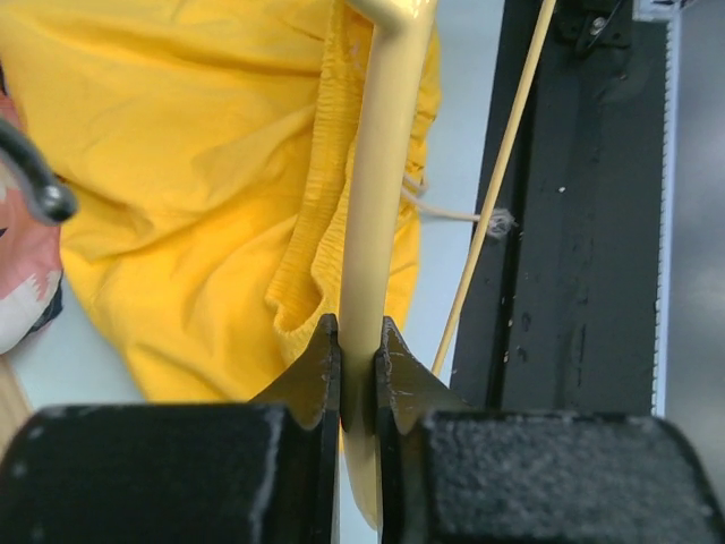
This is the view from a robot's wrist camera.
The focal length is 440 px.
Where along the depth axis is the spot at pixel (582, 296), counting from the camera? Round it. 37 centimetres
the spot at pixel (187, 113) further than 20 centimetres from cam yes
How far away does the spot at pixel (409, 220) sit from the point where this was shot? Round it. 38 centimetres
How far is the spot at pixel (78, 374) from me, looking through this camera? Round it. 36 centimetres
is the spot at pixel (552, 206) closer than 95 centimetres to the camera yes
